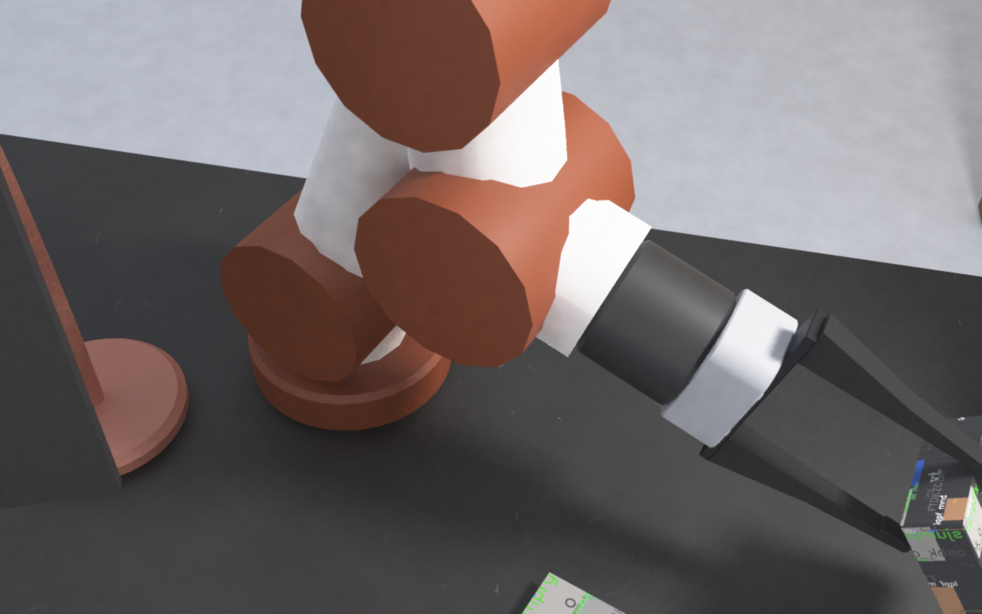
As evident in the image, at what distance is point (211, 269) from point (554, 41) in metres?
0.425

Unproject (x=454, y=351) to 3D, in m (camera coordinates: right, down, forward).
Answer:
(-0.019, 0.023, 0.565)

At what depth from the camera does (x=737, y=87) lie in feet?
7.049

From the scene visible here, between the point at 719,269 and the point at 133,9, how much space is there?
1888 mm

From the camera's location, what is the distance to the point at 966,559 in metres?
0.509

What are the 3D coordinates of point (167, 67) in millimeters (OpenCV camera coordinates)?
(-658, -486, 2172)

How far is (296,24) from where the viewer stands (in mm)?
2298

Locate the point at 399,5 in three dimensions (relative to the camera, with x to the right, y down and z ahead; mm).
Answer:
(-39, -129, 457)

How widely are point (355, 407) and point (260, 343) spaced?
7.6 centimetres

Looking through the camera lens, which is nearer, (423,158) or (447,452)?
(423,158)

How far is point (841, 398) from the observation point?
739 millimetres

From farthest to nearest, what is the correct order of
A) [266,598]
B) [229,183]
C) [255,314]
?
[229,183]
[255,314]
[266,598]

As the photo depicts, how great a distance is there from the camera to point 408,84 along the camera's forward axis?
18.99 inches

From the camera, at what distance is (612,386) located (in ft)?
2.441

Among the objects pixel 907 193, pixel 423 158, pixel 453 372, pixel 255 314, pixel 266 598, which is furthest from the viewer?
pixel 907 193

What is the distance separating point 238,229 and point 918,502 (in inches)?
21.79

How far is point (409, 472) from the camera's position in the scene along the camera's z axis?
2.263ft

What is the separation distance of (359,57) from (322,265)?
0.554ft

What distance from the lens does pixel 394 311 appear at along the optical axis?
572 millimetres

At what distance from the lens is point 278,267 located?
633 mm

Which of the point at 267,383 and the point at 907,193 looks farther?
the point at 907,193

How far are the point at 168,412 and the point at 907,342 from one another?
0.522 meters
